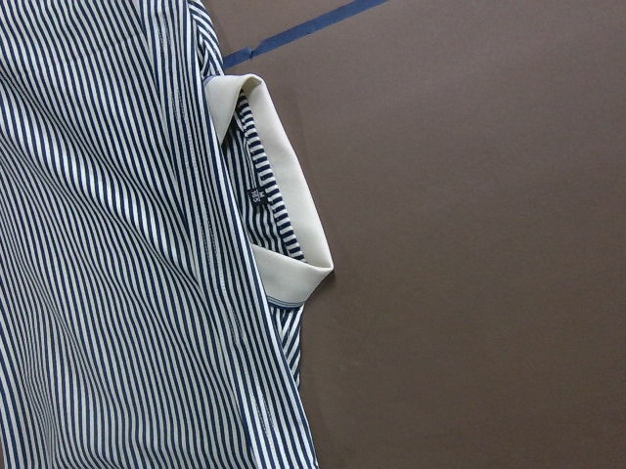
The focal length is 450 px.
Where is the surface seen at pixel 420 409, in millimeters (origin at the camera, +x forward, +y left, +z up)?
(322, -75, -126)

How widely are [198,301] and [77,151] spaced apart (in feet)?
0.553

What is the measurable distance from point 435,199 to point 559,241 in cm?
8.6

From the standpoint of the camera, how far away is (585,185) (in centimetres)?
29.9

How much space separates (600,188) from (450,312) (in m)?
0.128

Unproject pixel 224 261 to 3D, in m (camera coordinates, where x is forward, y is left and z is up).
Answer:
(0.346, 0.069, -0.022)

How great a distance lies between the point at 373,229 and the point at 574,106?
0.157 metres

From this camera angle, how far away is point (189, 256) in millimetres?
356

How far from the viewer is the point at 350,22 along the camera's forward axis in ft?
1.109

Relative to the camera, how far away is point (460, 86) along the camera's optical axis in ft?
1.046

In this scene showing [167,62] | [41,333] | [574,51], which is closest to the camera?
[574,51]

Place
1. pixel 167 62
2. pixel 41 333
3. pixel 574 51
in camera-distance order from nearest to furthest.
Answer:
1. pixel 574 51
2. pixel 167 62
3. pixel 41 333

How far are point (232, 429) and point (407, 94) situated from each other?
282mm

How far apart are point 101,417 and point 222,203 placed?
0.694ft

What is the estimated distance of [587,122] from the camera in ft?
0.981

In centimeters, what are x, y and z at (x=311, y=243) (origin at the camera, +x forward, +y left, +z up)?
(33.5, 0.2, -0.8)

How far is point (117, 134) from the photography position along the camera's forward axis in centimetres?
37.8

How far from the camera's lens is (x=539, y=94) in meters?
0.306

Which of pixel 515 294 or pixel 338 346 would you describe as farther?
pixel 338 346

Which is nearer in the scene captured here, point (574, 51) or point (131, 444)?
point (574, 51)

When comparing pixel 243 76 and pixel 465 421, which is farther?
pixel 243 76

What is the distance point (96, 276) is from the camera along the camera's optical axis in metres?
0.380

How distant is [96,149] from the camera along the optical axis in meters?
0.381
